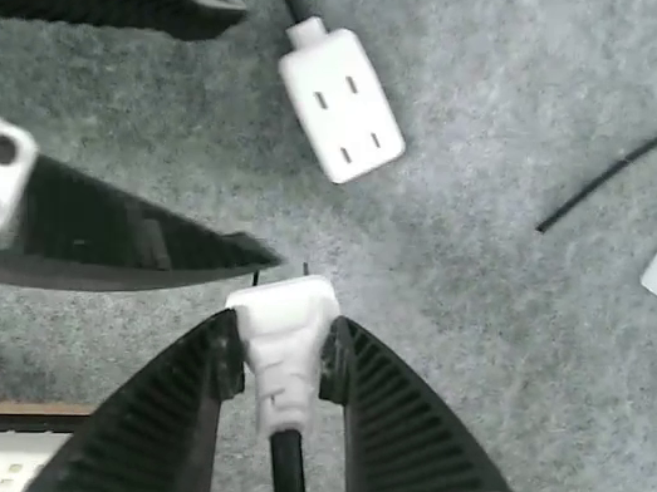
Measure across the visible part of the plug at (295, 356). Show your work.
Real span ≈ 2.9 cm
Opposite edges: (276, 283), (311, 418)
Span in the image = √((311 - 276)² + (418 - 283)²) = 139 px
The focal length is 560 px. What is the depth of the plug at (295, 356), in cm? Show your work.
Distance from the camera = focal length · real span / span in the image = 560 · 2.9 / 139 = 11.7 cm
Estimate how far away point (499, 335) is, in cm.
25.4
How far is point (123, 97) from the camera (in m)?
0.209
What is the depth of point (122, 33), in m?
0.202
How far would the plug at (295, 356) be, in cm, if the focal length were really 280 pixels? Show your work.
Distance from the camera = focal length · real span / span in the image = 280 · 2.9 / 139 = 5.8 cm
